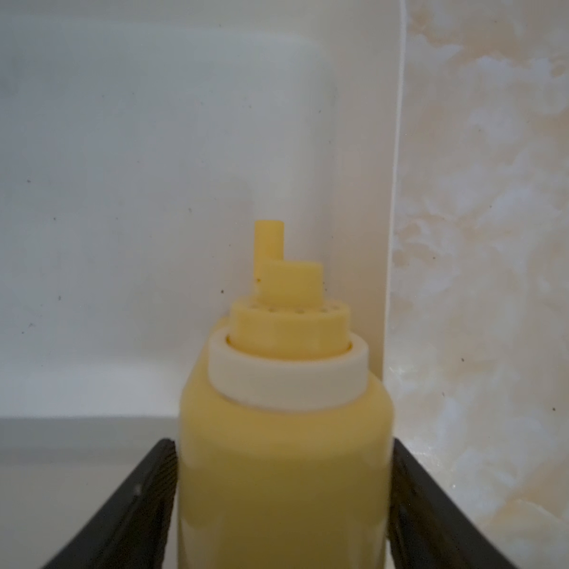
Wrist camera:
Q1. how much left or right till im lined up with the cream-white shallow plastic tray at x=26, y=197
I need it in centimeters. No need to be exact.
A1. 10 to the left

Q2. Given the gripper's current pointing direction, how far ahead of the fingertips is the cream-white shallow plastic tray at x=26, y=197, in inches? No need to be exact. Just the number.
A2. 2

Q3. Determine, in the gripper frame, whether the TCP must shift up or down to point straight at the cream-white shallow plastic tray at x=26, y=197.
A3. up

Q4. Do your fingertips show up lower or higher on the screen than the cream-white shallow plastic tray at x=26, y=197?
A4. lower

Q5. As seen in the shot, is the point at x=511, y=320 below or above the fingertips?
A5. above

